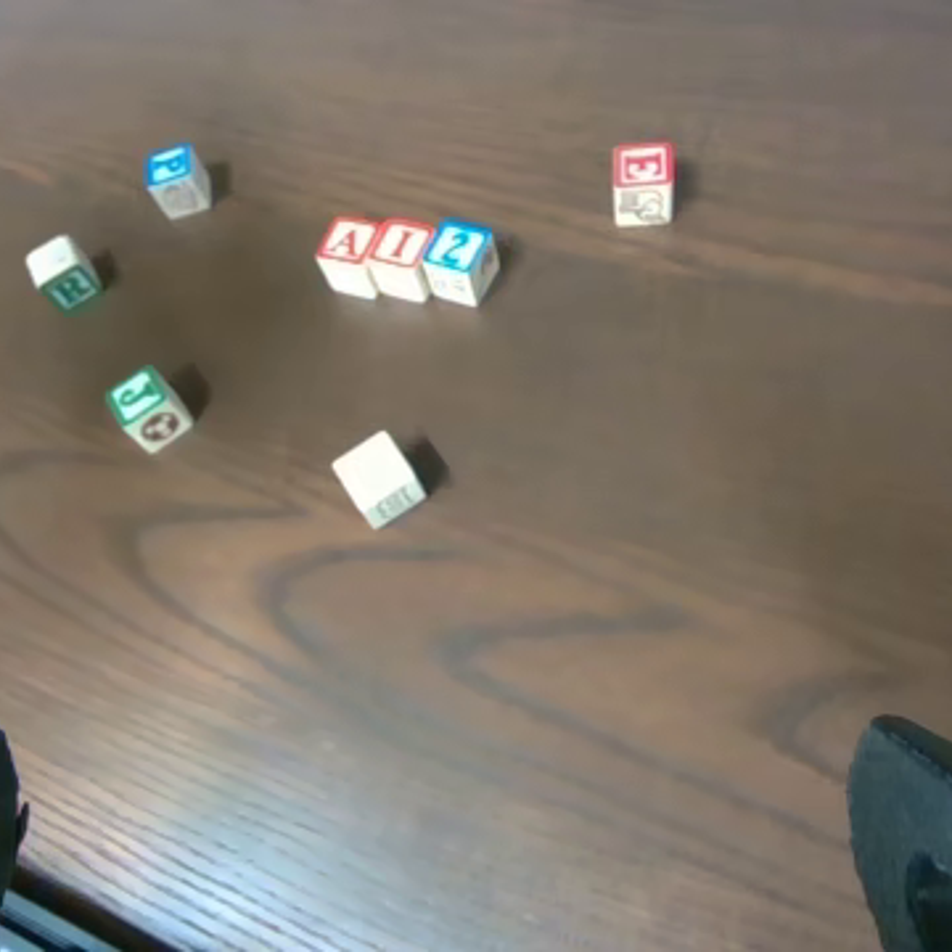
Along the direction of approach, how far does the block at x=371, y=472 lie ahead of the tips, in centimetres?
Around 30.0 cm
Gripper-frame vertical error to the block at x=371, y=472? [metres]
0.099 m down
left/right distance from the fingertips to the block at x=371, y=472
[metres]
0.025 m to the left
